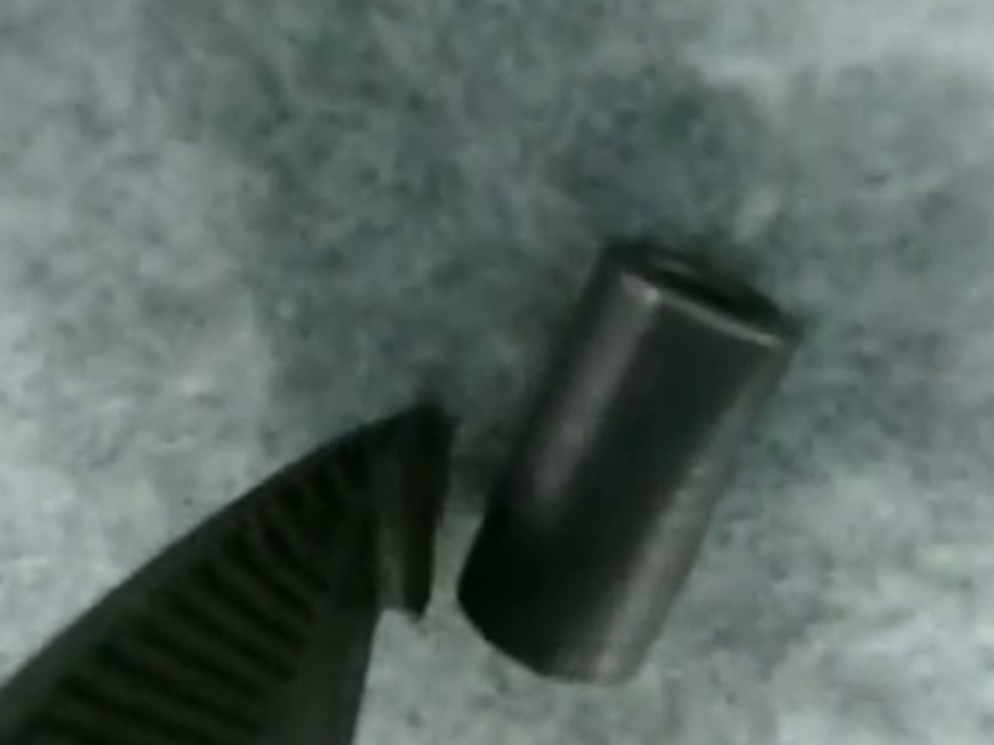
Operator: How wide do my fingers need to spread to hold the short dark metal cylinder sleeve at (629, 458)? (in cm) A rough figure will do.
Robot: 2 cm.
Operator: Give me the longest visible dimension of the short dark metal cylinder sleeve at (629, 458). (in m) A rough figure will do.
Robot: 0.04 m.
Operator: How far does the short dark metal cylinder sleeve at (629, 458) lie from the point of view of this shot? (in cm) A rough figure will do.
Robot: 10 cm.
